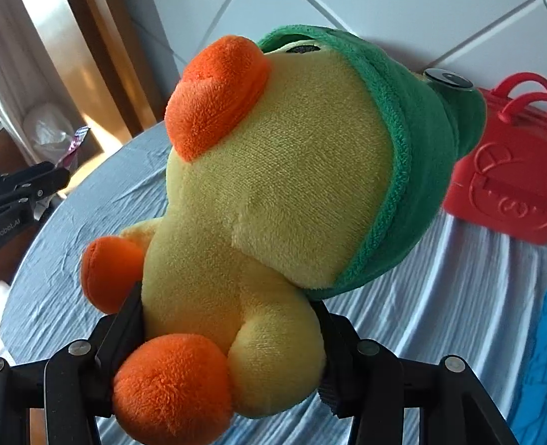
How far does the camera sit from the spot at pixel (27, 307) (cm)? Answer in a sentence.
The distance from the camera to the spot at pixel (27, 307) is 49.8 cm.

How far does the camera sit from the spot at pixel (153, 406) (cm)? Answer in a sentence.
The distance from the camera to the spot at pixel (153, 406) is 6.3 cm.

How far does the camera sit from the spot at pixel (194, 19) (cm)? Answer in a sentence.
The distance from the camera to the spot at pixel (194, 19) is 54.4 cm.

